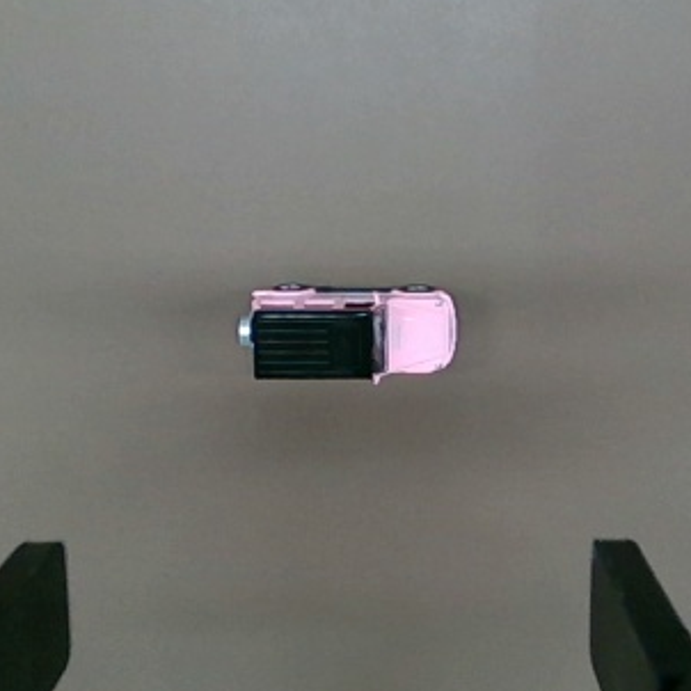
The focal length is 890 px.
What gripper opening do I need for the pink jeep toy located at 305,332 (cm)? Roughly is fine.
5 centimetres
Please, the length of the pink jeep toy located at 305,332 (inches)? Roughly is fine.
5 inches
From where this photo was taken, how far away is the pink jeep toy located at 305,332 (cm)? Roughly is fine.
52 centimetres
